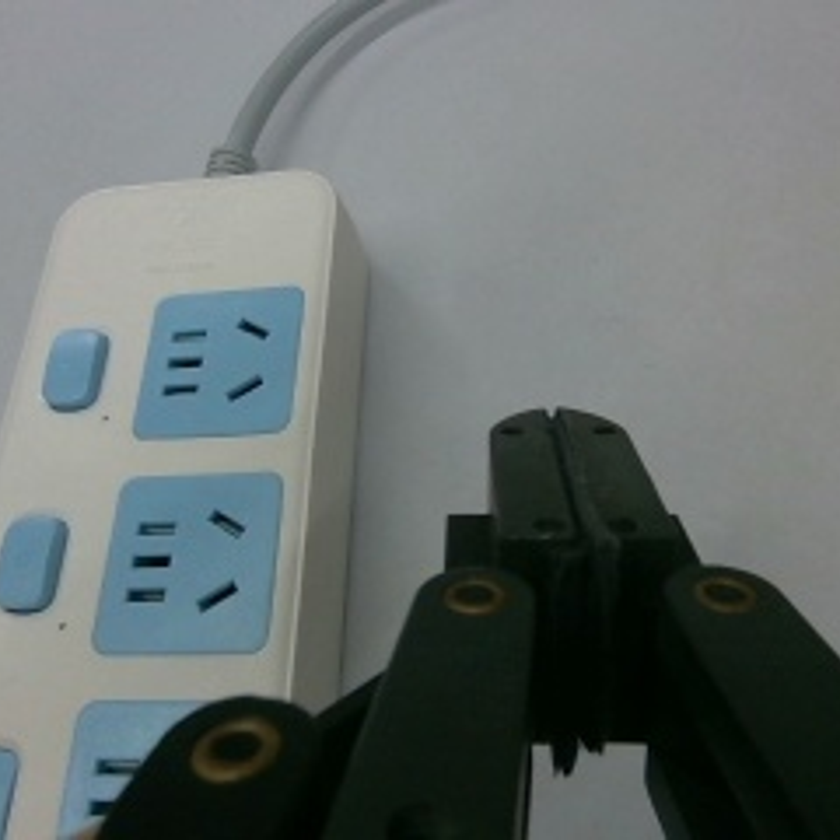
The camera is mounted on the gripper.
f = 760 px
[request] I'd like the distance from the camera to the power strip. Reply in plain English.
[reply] In this image, the depth of the power strip is roughly 14.2 centimeters.
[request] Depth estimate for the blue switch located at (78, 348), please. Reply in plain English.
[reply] The blue switch located at (78, 348) is at a depth of 16.2 centimeters.
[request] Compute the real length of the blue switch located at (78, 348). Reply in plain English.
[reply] The object referred to as the blue switch located at (78, 348) is roughly 1.9 centimeters long.
